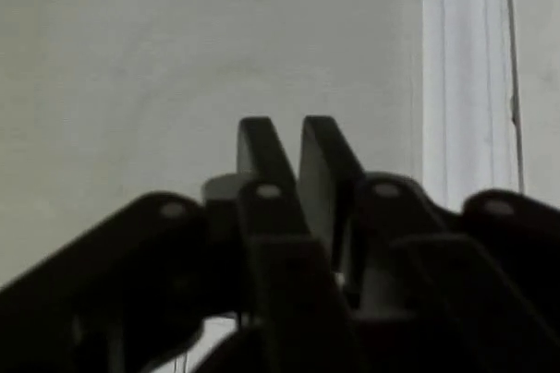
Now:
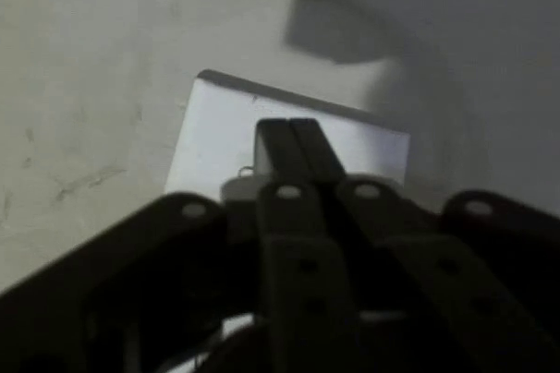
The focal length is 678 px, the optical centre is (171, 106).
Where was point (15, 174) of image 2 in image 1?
hidden
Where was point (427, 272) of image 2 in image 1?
on the gripper
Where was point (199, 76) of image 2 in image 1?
hidden
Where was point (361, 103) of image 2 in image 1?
hidden
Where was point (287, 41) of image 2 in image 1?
hidden
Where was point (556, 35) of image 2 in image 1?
hidden
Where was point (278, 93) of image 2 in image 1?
hidden
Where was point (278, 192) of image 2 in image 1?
on the gripper
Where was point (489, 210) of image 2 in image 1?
on the gripper
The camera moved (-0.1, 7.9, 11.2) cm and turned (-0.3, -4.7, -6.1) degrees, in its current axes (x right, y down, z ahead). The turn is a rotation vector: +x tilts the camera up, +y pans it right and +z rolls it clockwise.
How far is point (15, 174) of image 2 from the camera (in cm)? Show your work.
In image 1: hidden, so can't triangulate
Estimated depth ≈ 23.2 cm
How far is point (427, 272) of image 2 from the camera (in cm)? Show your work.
In image 1: it moves with the camera, so can't triangulate
Estimated depth ≈ 9.6 cm
